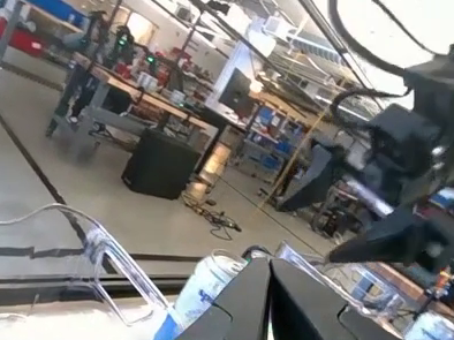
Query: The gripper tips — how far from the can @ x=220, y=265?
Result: The can @ x=220, y=265 is 23.8cm away.
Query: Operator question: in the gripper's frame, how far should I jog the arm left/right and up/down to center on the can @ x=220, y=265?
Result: It's 2.8cm to the left and 10.9cm down in the gripper's frame.
